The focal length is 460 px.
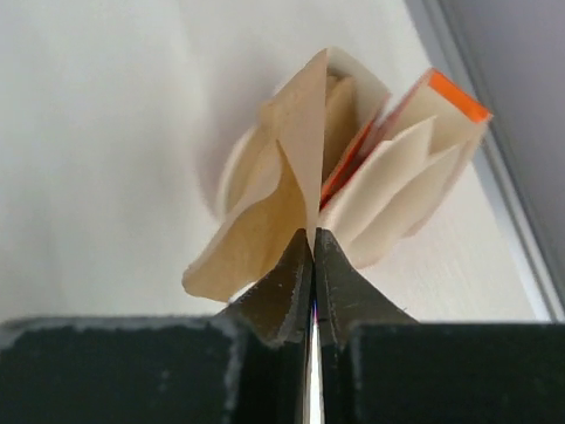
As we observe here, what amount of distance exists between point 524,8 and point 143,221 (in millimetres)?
392

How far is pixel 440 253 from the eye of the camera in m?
0.428

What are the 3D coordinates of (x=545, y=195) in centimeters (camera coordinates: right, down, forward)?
(27.1, -1.7, 45.3)

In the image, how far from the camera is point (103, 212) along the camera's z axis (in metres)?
0.384

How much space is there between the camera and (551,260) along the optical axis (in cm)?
46.9

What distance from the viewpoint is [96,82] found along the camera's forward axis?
0.400 metres

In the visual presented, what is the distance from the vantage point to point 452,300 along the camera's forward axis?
422 millimetres

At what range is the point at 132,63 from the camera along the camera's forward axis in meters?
0.408

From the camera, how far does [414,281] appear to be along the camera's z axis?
419mm

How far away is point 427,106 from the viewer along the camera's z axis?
30.4 cm

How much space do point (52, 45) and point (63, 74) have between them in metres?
0.029

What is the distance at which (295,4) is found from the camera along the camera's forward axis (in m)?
0.444

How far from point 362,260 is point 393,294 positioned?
0.235 ft

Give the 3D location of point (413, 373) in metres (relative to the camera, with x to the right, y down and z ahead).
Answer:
(0.009, 0.011, 0.033)

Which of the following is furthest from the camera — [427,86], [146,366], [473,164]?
[473,164]

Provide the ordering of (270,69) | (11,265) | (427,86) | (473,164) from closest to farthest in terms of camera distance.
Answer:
(427,86) < (11,265) < (270,69) < (473,164)

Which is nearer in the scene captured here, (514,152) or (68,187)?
(68,187)

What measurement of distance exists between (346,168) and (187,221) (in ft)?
0.484

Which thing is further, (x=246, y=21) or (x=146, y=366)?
(x=246, y=21)

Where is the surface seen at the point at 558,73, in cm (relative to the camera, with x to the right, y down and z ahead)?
(25.0, -12.5, 39.0)

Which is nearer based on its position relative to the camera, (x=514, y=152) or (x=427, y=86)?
(x=427, y=86)

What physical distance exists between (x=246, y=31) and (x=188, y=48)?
57 mm

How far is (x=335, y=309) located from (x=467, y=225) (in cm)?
39.2
